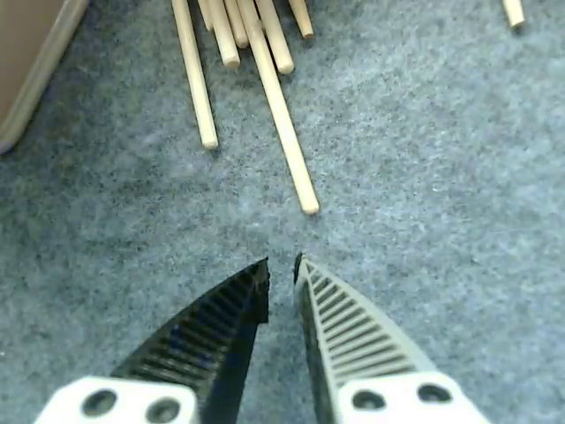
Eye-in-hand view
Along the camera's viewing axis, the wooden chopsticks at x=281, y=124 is 137 mm out.
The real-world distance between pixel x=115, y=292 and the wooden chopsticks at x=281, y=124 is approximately 88 mm.
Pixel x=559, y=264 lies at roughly 123 mm from the camera.
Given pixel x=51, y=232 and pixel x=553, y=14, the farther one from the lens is pixel x=51, y=232.
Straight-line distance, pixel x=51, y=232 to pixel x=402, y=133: 137 mm.
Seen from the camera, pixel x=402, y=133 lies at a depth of 133 mm.
